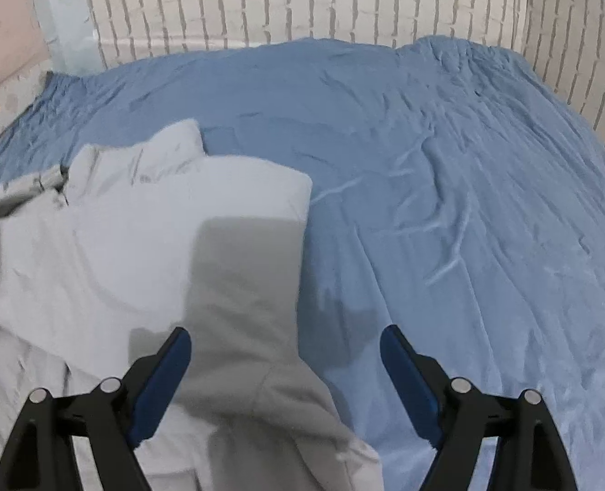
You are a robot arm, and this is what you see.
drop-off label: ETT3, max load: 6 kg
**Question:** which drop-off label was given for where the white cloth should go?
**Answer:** The drop-off label is ETT3.

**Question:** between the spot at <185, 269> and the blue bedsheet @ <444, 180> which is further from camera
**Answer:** The blue bedsheet @ <444, 180>.

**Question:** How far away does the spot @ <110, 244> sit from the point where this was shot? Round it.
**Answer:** Approx. 8 in.

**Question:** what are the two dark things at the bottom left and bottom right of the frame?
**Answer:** the gripper's fingers

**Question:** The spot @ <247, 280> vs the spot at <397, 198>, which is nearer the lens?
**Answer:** The spot @ <247, 280>.

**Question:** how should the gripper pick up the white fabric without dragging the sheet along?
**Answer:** Pinch a raised fold or loose edge lightly and lift straight up before moving sideways.

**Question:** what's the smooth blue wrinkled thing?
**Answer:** a bedsheet

